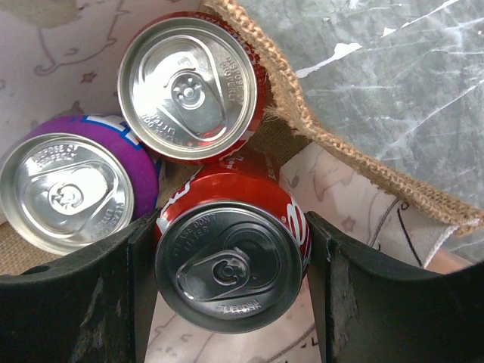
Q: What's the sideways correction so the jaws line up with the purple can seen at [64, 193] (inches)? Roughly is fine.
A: 3 inches to the left
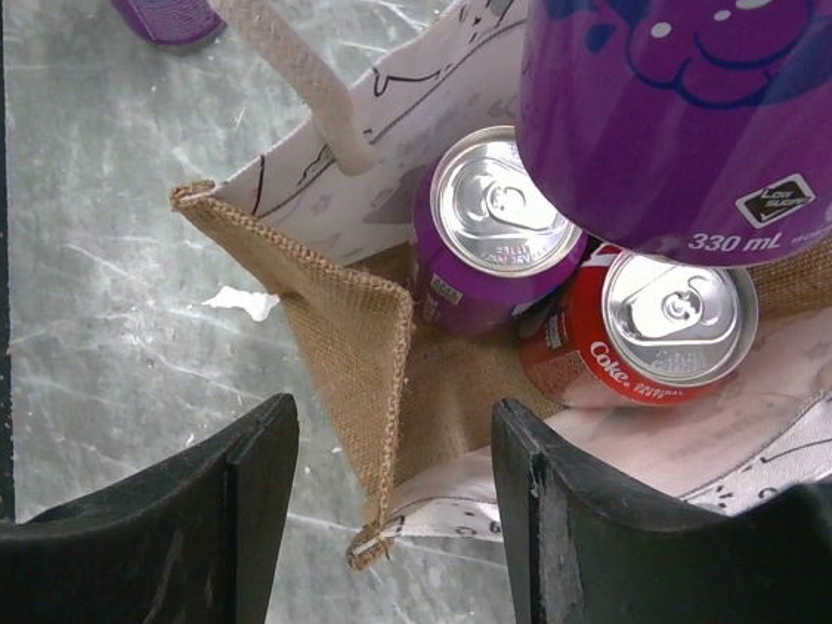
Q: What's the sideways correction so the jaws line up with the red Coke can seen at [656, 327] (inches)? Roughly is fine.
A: 3 inches to the right
